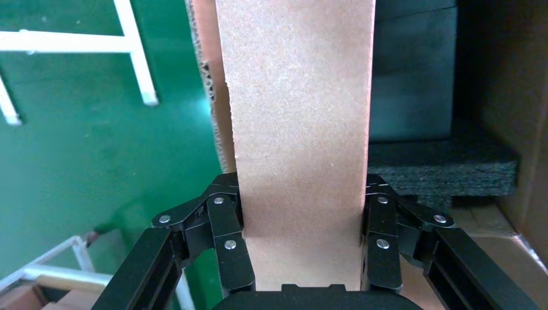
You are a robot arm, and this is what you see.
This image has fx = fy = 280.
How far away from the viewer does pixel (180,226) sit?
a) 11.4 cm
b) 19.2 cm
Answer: a
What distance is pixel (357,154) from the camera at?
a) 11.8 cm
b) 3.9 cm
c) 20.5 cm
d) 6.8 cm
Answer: a
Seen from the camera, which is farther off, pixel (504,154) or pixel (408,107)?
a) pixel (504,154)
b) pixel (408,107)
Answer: b
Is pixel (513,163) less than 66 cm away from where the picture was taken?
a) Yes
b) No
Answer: a
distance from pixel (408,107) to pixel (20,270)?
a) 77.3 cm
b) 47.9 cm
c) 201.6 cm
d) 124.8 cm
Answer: c
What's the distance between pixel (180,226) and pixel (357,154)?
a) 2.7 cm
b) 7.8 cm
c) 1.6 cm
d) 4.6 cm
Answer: b
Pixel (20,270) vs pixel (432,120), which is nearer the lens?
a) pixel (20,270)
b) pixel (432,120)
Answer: b
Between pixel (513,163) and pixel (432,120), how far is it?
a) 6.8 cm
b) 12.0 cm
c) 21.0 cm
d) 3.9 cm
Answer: b
